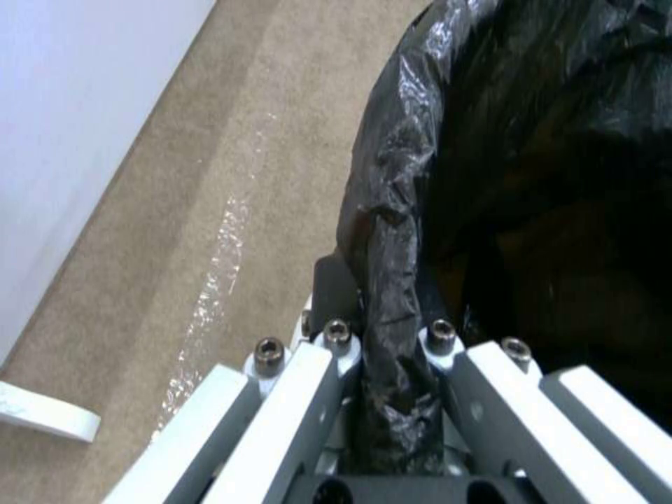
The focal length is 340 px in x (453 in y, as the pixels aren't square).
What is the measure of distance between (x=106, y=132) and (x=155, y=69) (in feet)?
0.532

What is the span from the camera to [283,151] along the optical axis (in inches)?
28.76

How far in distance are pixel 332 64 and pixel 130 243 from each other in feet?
1.897

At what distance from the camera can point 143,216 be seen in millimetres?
608

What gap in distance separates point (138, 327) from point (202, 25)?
59.7 centimetres

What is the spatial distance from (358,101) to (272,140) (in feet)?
0.785

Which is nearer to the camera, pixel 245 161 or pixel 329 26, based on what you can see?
pixel 245 161

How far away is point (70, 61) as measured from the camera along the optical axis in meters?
0.472

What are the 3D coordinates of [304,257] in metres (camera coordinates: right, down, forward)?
(-0.058, 0.009, 0.632)

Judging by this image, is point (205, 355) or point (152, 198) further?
point (152, 198)

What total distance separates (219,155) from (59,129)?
26.7cm

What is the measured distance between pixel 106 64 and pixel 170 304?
11.99 inches

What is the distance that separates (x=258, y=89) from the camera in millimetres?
794

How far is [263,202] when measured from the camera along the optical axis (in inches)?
26.23

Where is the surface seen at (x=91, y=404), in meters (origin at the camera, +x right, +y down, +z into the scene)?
(-0.342, 0.161, 0.473)

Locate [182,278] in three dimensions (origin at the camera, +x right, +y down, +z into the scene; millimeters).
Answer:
(-258, 35, 572)

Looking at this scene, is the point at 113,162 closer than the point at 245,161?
Yes

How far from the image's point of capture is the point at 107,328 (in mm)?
518

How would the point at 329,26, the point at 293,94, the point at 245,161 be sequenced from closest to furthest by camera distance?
the point at 245,161 → the point at 293,94 → the point at 329,26

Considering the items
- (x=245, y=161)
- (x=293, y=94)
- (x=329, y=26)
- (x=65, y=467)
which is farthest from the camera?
(x=329, y=26)

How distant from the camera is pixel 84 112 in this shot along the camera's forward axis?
1.691ft

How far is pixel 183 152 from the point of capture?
2.231ft

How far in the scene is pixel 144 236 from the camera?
591 mm
